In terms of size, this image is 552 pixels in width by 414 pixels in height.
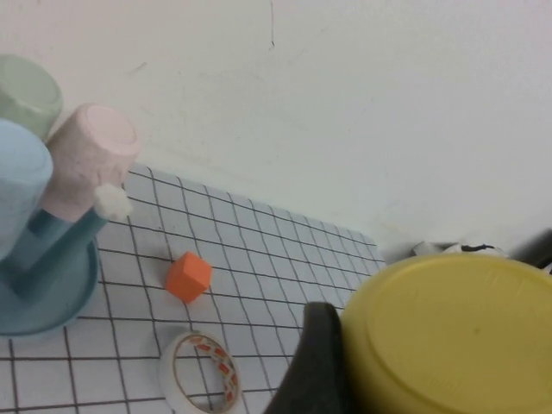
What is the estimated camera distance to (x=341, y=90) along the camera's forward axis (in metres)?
0.678

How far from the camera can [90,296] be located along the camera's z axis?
487mm

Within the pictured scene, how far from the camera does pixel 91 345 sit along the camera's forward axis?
46.6 centimetres

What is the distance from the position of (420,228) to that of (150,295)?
27.46 inches

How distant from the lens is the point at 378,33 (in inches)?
24.40

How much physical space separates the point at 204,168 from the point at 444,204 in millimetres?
536

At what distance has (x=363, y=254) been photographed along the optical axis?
102.1 cm

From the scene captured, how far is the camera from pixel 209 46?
555 mm

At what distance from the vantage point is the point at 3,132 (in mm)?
343

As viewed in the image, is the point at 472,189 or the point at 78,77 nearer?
the point at 78,77

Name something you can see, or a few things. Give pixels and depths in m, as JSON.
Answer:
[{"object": "tape roll", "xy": [203, 373], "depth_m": 0.538}, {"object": "teal stand", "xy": [52, 289], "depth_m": 0.472}, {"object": "orange block", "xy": [188, 276], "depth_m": 0.562}]

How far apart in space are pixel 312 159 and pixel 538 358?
2.275 ft

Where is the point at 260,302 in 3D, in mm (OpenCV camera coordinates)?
(-24, 118, 683)

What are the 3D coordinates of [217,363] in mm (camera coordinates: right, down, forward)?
(-65, 161, 558)

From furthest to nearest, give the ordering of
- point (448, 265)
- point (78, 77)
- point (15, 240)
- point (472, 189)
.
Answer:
point (472, 189), point (78, 77), point (15, 240), point (448, 265)

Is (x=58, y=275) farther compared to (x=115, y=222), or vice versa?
(x=115, y=222)

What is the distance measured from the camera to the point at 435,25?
0.642 metres

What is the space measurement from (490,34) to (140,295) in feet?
1.779
